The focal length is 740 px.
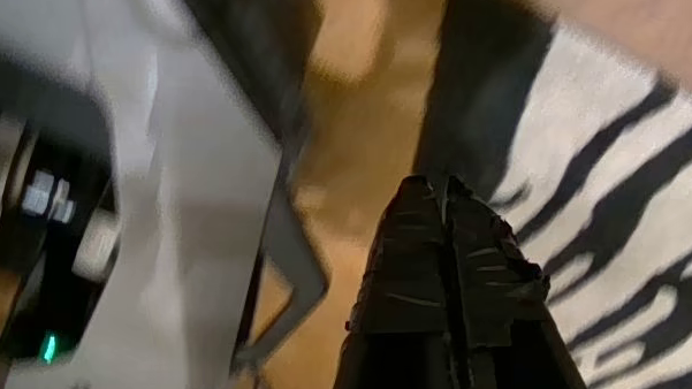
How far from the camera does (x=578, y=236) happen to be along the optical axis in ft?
2.419

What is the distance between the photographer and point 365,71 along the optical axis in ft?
2.080

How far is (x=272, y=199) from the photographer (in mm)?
433

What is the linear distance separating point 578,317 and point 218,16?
639mm

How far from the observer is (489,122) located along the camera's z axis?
2.141 ft

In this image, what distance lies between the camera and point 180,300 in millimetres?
463

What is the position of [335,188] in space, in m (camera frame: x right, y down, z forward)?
(-0.010, -0.005, 0.739)

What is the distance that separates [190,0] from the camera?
12.43 inches

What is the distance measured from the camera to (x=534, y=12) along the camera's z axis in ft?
1.869

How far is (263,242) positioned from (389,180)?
278mm

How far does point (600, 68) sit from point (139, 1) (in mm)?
407

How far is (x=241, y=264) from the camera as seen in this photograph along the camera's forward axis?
18.41 inches

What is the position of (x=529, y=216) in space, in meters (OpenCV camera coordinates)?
(0.182, 0.023, 0.729)

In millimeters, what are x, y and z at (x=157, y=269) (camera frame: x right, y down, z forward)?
(-112, 45, 440)

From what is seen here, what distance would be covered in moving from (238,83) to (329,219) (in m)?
0.427

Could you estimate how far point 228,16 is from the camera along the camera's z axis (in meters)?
0.339

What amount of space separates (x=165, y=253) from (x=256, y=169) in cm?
7.8

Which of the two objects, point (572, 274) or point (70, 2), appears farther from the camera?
point (572, 274)

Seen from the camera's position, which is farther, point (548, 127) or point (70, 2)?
point (548, 127)

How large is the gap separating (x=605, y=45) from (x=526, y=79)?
6.7 centimetres
